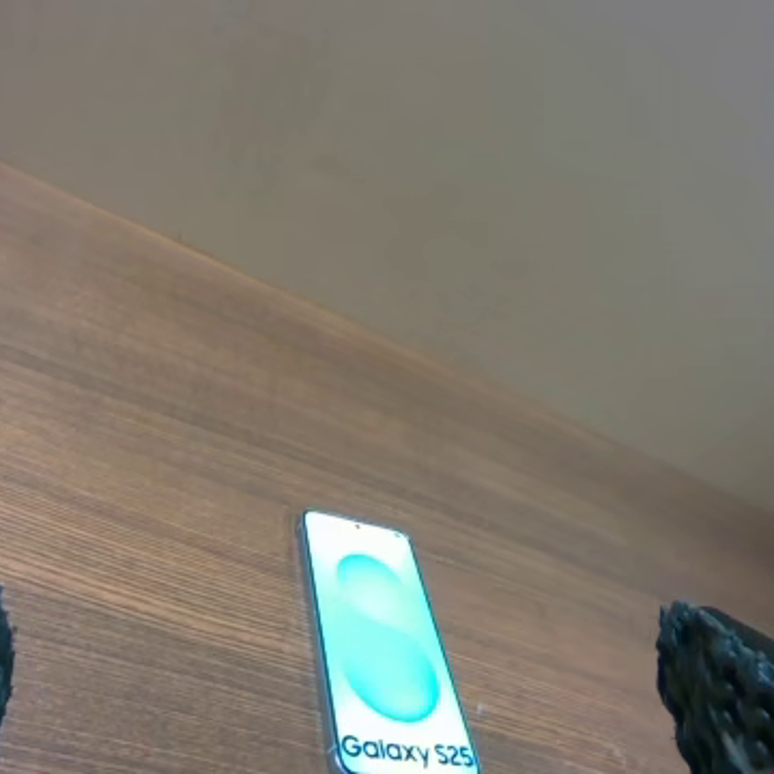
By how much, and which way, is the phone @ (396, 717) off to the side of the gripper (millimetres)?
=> 20 right
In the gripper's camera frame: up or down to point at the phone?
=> down
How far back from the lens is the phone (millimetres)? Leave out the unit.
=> 300
